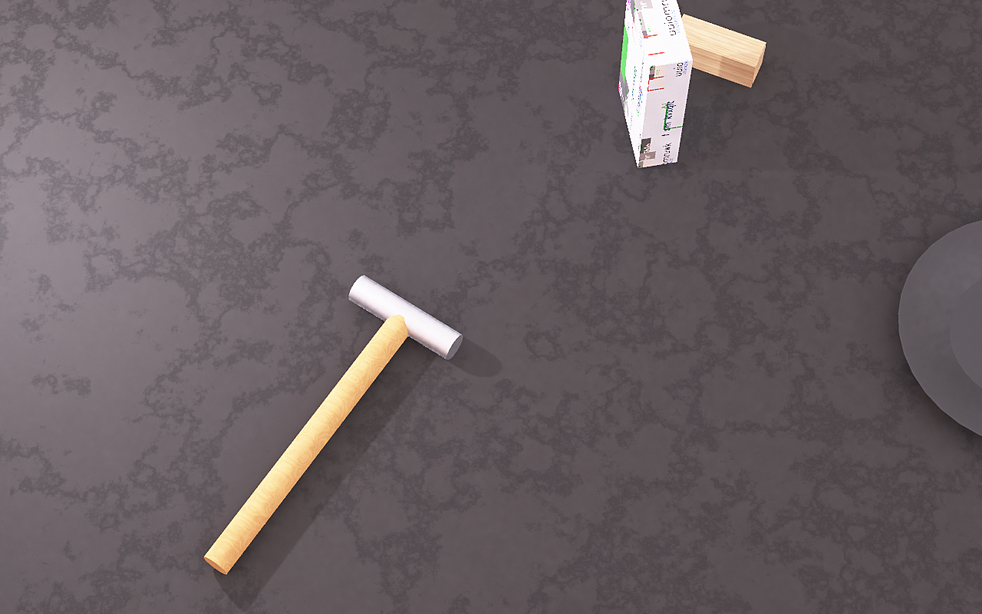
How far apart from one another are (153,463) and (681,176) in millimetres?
567

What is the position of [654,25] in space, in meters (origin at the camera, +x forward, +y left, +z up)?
(1.586, -0.145, 0.250)

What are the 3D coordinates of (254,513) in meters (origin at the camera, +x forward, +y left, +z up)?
(1.549, 0.205, -0.179)

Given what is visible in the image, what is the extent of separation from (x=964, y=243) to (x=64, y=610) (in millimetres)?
880

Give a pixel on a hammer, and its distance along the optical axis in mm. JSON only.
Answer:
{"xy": [334, 410], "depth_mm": 1591}

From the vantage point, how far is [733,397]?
5.310 ft

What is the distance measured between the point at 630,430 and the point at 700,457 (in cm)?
6.6

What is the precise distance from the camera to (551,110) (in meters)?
1.755

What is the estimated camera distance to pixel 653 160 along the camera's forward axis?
171.5 cm

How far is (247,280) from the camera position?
5.502 ft

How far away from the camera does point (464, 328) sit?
5.421 feet

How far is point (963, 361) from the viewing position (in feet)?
5.337

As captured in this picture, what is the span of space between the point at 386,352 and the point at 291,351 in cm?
9.2

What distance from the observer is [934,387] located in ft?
5.253

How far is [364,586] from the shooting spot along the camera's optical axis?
60.82 inches

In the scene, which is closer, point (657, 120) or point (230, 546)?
point (230, 546)

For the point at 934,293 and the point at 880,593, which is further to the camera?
the point at 934,293

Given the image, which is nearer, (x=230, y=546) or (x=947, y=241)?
(x=230, y=546)
